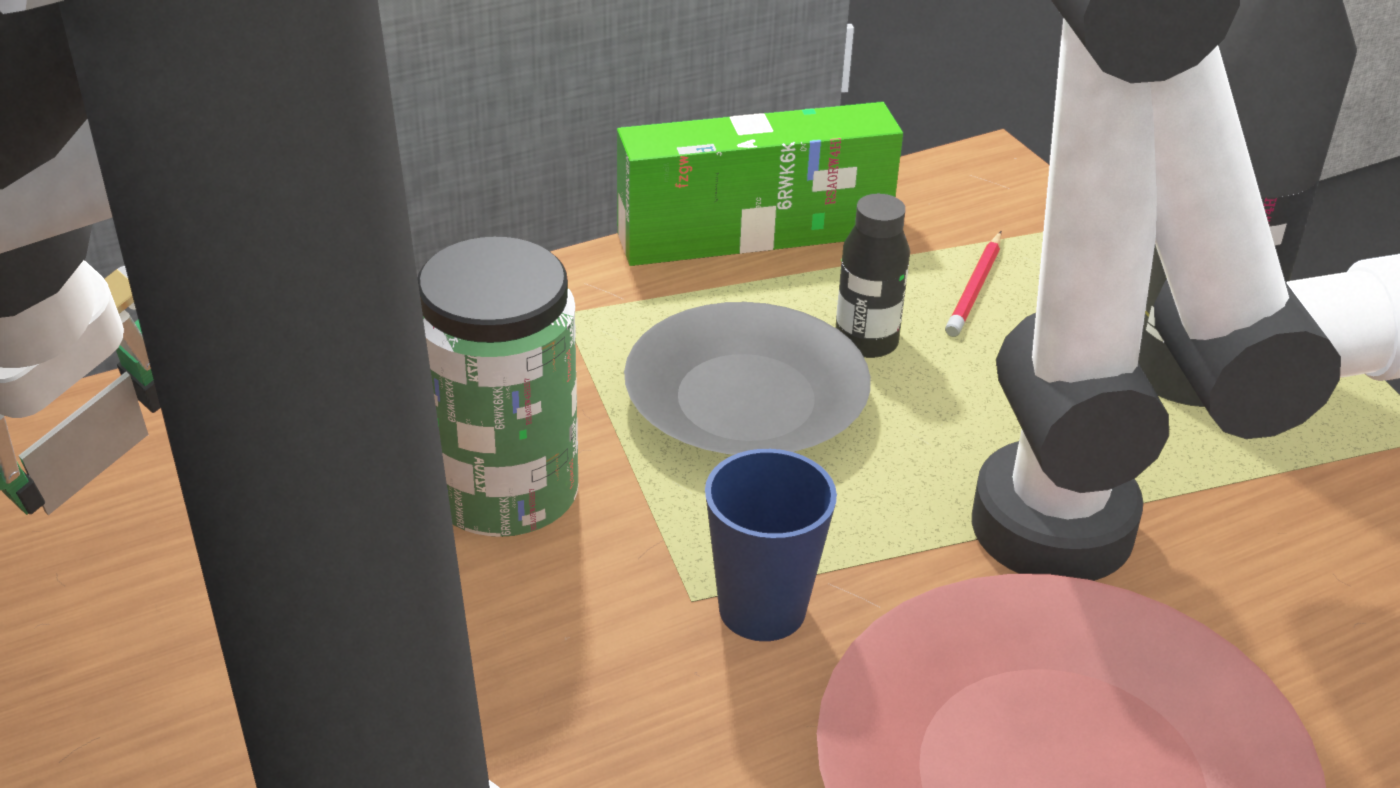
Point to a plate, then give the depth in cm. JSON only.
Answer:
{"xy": [747, 378], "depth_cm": 109.1}

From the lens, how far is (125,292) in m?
0.712

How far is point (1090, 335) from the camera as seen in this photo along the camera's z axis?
2.867 ft

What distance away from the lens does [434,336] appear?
90.1 centimetres

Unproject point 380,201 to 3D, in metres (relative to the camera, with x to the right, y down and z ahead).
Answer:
(-0.080, -0.048, 0.434)

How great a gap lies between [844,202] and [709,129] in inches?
4.26

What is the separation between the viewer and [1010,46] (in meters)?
3.021

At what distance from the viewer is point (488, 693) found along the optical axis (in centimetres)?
89.2

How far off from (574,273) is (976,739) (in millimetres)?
460

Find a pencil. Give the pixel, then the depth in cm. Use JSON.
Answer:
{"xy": [973, 287], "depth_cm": 116.5}

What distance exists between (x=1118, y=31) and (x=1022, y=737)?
353mm

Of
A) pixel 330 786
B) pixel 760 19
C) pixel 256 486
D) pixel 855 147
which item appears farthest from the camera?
pixel 760 19

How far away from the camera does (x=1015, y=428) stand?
1.067m

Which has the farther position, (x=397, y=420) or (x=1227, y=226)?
(x=1227, y=226)

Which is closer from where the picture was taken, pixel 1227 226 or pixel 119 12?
pixel 119 12

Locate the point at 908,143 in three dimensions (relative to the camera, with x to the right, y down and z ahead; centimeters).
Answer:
(33.1, -39.7, 275.8)

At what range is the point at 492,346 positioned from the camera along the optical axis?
0.894 metres

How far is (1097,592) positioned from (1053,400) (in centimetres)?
11.3

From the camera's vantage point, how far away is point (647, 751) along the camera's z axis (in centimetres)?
86.6
